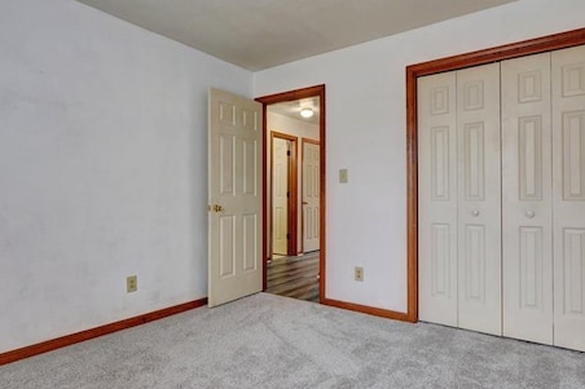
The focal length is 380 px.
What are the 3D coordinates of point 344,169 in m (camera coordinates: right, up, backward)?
(0.46, 0.22, -3.40)

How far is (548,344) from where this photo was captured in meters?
2.51

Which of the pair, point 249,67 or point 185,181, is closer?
point 185,181

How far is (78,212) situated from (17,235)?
0.39 m

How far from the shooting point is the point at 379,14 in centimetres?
276

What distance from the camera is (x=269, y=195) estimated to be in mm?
6019

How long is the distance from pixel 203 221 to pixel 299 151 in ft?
10.7

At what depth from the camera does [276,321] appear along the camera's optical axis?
3014 mm

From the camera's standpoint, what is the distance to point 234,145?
3.62 m

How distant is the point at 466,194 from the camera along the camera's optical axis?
2827 mm

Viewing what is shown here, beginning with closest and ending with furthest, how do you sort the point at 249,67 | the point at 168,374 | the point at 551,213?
the point at 168,374 → the point at 551,213 → the point at 249,67

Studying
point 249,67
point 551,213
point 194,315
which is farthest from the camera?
point 249,67

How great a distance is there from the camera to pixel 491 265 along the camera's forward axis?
2.74 m

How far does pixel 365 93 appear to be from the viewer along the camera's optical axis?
10.8ft

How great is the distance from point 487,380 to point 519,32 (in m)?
2.20

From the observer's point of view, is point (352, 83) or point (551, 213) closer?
point (551, 213)

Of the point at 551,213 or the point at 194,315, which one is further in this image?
the point at 194,315

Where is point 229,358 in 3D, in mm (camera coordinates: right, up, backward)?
(-382, -994, -2309)

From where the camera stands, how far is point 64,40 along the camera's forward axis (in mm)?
2520

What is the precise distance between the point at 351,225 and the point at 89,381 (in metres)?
2.21

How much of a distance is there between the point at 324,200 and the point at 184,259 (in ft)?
4.45

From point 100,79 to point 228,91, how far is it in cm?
133

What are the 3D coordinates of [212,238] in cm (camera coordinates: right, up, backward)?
(-71, -39, -336)
